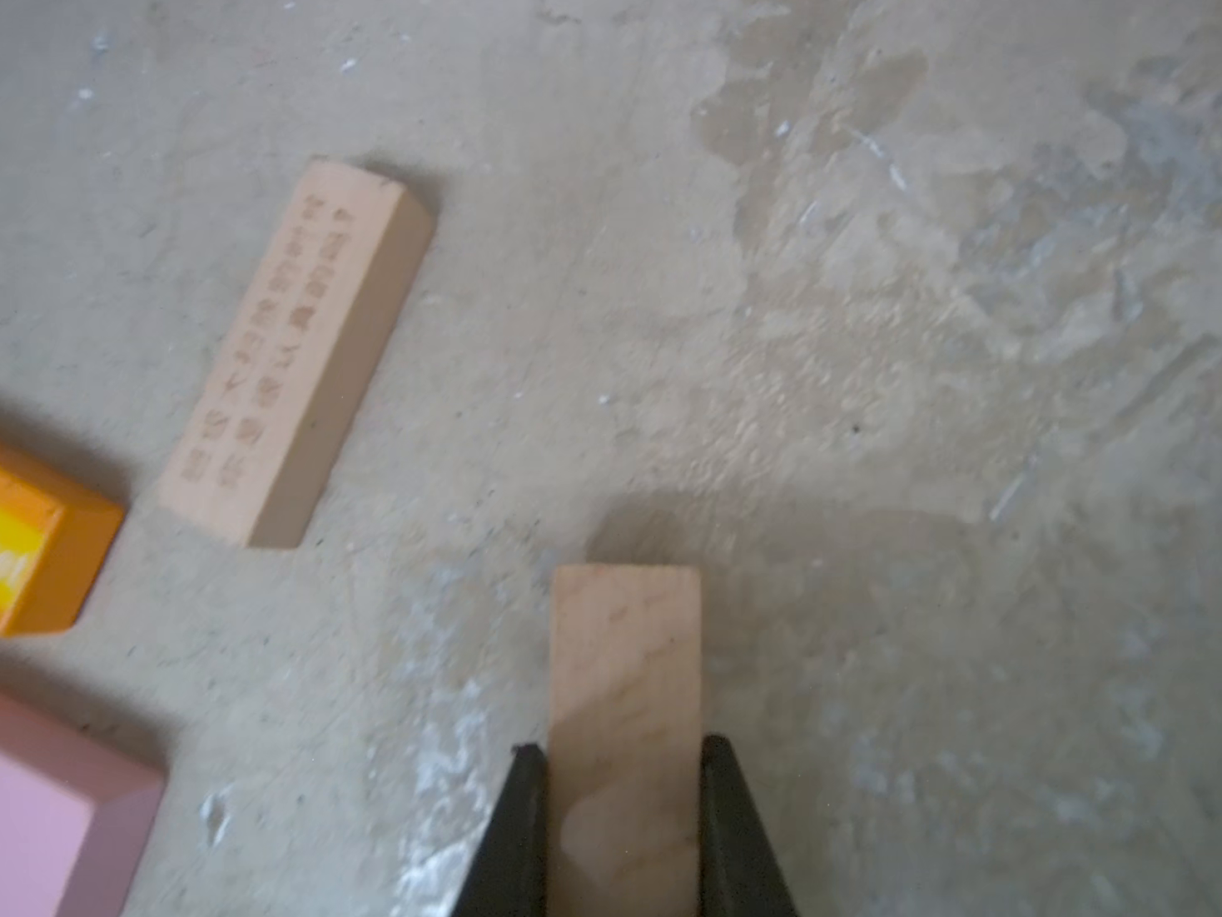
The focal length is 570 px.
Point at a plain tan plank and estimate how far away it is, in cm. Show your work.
Pixel: (612, 787)
Edges: (548, 763), (698, 764)
Apparent size = sqrt((698 - 548)**2 + (764 - 763)**2) = 150 px
Real size ~ 2.3 cm
Distance = focal length * real size / apparent size = 570 * 2.3 / 150 = 8.7 cm
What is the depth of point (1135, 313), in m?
0.104
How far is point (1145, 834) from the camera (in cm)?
9.2
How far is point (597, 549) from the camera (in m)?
0.112
